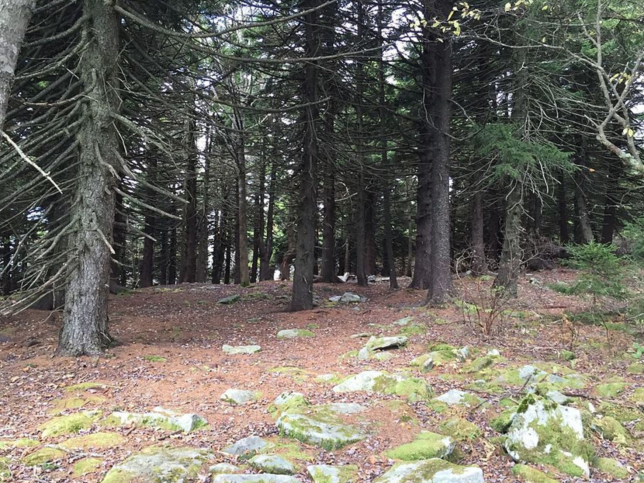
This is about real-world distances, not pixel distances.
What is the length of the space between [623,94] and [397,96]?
11.2 meters

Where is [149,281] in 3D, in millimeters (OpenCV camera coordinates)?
(-7853, 1810, 20826)

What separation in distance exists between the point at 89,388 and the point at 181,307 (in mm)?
7130

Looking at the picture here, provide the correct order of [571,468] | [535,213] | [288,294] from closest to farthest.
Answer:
[571,468], [288,294], [535,213]

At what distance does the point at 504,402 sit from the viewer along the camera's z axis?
201 inches

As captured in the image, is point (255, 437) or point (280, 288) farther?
point (280, 288)

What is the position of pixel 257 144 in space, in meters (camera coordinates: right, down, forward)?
(-1.75, -2.63, 12.30)

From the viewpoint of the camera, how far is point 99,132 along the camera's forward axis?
23.8ft

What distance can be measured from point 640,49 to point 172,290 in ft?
46.9

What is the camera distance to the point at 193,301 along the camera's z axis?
13.8 metres

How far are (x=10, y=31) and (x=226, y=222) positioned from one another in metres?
23.0

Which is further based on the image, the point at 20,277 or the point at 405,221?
the point at 405,221

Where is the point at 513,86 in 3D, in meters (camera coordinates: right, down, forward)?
(4.96, -4.02, 11.72)

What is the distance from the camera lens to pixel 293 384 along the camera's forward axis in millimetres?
6145

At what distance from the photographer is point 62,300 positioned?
1102 cm

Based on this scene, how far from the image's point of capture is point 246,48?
773cm

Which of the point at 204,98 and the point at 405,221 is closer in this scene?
the point at 204,98

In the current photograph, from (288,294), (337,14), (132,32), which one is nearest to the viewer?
(132,32)

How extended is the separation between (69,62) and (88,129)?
181 cm

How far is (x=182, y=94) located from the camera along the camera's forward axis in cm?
833

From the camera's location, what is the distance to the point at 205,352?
7.96 meters

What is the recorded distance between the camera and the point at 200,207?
15248 millimetres

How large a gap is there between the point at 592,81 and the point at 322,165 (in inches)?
415
